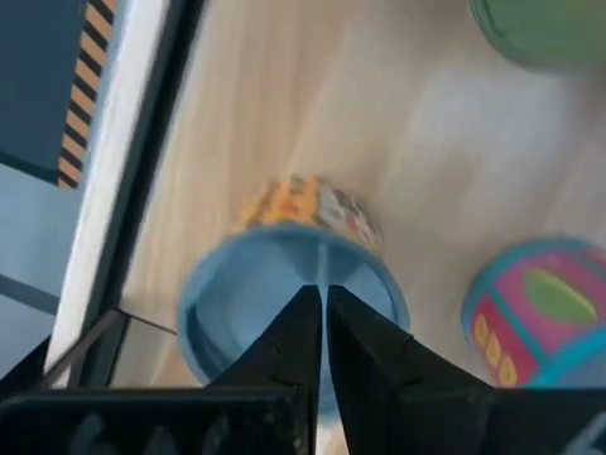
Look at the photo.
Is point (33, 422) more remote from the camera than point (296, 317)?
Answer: No.
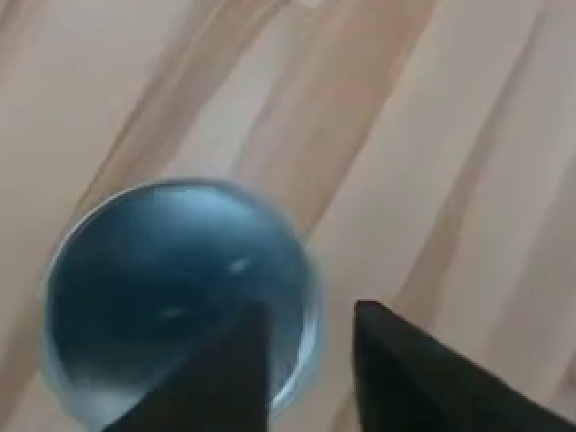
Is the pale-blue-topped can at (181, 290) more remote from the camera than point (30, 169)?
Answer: No.
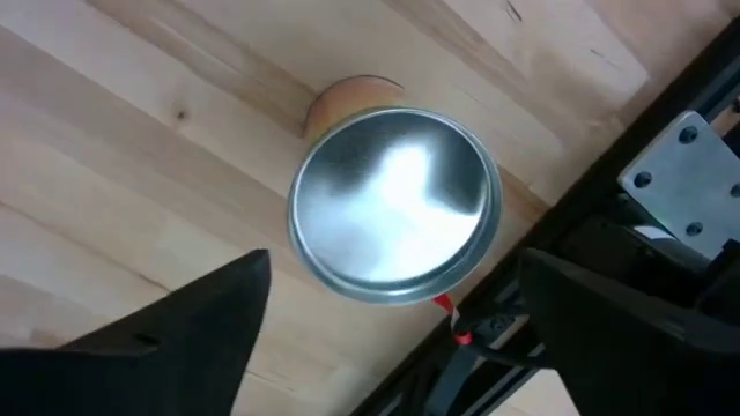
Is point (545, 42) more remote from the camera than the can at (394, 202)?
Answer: Yes.
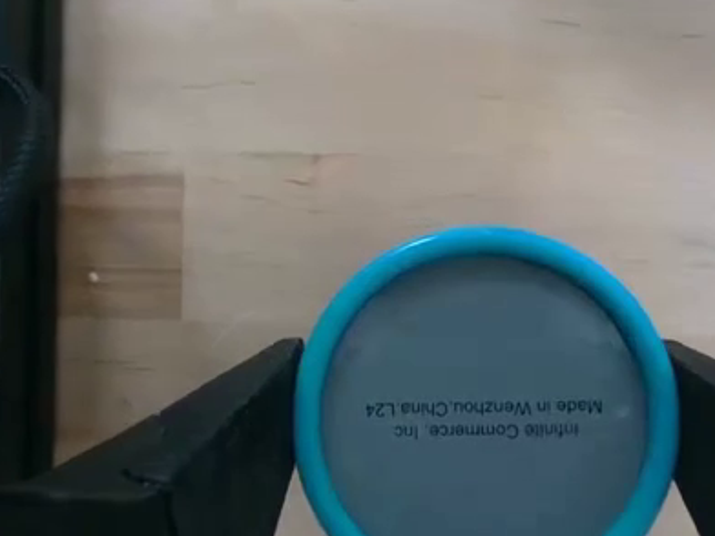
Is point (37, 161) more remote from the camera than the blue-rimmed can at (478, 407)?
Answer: Yes.
